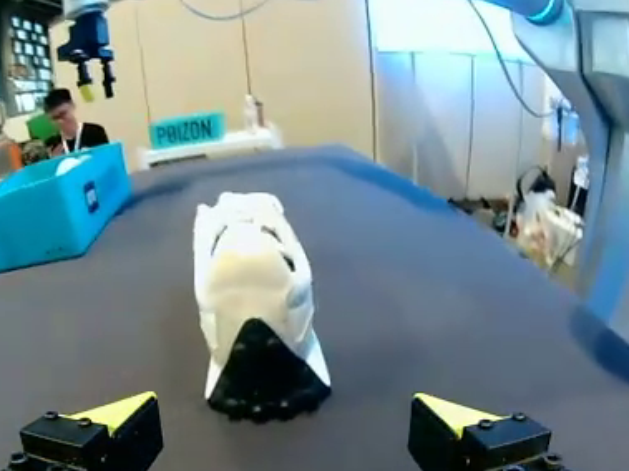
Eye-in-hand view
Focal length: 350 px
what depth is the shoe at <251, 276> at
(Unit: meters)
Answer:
0.196 meters from the camera.
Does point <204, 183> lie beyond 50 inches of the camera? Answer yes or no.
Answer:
no
